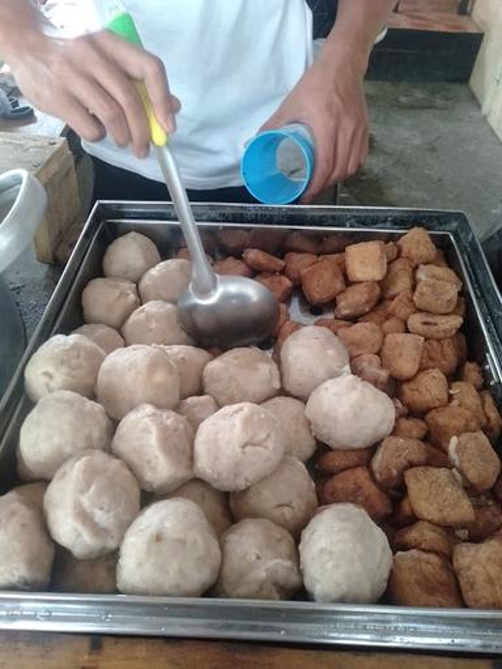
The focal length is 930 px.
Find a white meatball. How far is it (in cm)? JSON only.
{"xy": [92, 503], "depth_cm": 56.0}
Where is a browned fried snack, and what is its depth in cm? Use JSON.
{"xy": [422, 580], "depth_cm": 57.1}
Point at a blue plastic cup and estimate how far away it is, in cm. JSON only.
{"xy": [279, 163], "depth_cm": 77.3}
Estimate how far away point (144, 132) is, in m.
0.602
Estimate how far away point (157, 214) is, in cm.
81.0
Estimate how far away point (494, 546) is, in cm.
58.1
